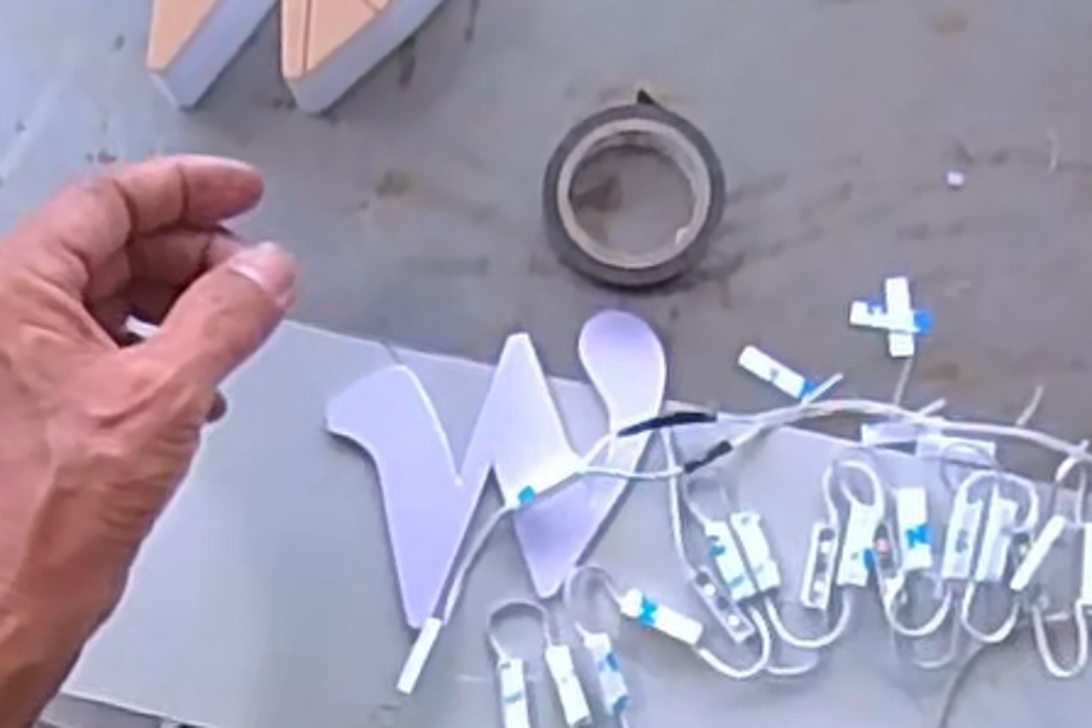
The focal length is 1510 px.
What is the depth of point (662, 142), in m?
0.482
